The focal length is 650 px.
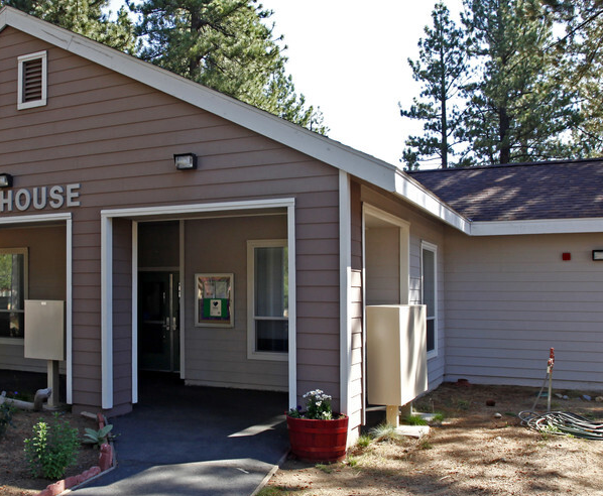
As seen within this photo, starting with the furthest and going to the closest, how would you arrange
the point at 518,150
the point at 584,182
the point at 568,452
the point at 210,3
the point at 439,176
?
the point at 518,150 > the point at 210,3 > the point at 439,176 > the point at 584,182 > the point at 568,452

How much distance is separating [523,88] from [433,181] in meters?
10.4

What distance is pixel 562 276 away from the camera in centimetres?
1117

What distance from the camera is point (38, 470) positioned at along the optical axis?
5735 mm

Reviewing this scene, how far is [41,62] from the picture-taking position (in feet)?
28.6

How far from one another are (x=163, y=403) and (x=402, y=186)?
4.54 meters

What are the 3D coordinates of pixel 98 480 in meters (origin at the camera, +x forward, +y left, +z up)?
(5.80, 1.86, -2.12)

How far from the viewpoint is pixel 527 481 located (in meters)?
5.95

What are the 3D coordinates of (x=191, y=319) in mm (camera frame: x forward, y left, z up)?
(10679, 1839, -1177)

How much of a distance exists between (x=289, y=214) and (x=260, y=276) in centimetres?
334

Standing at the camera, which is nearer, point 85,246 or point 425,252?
point 85,246

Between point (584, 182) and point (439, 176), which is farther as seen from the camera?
point (439, 176)

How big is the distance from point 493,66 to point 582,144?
4146mm

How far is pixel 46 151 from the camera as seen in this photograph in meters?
8.57

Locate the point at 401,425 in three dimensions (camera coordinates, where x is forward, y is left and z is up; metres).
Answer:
(8.07, -1.20, -2.16)

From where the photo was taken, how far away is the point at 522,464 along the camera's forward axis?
6489mm

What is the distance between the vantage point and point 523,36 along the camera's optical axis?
22604 millimetres

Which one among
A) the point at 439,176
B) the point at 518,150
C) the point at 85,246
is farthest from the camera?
the point at 518,150

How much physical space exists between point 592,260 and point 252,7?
44.2ft

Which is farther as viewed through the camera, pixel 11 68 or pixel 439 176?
pixel 439 176

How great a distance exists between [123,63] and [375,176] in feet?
11.9

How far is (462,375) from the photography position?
38.4 ft

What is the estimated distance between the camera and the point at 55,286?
1142 cm
